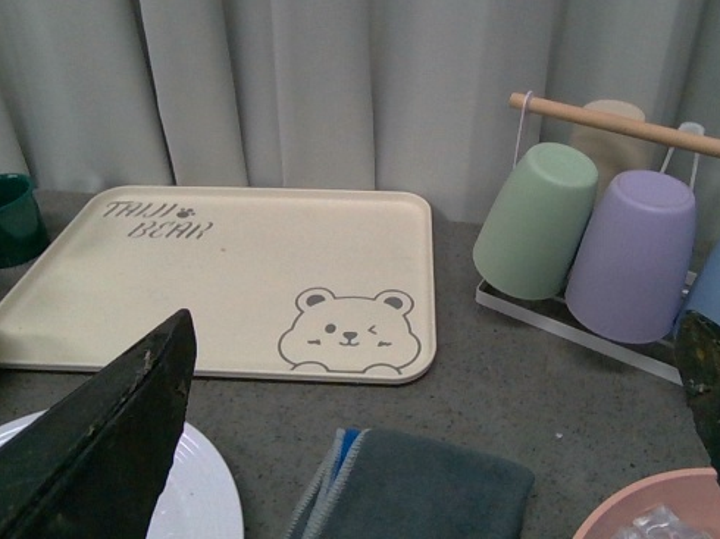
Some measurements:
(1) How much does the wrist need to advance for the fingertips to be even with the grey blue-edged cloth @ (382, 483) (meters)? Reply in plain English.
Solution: Along the gripper's pointing direction, the grey blue-edged cloth @ (382, 483) lies ahead of the fingertips by 0.145 meters.
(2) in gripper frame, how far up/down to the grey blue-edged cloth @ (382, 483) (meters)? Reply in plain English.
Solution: In the gripper frame, the vertical correction needed to align with the grey blue-edged cloth @ (382, 483) is 0.265 meters down.
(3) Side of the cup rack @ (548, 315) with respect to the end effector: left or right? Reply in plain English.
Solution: To line up with the cup rack @ (548, 315), the gripper must shift right.
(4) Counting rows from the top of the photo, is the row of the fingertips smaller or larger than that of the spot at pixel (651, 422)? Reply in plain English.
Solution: The row number is smaller for the fingertips.
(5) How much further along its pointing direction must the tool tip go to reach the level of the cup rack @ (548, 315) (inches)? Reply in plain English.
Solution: The along-axis distance from the fingertips to the cup rack @ (548, 315) works out to 11.7 inches.
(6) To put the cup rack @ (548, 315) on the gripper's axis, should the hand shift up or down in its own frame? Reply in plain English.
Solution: In the gripper's frame, pointing straight at the cup rack @ (548, 315) requires the gripper to move down.
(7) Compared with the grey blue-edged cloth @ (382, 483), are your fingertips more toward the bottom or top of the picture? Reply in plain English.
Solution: The fingertips are nearer the top of the picture than the grey blue-edged cloth @ (382, 483).
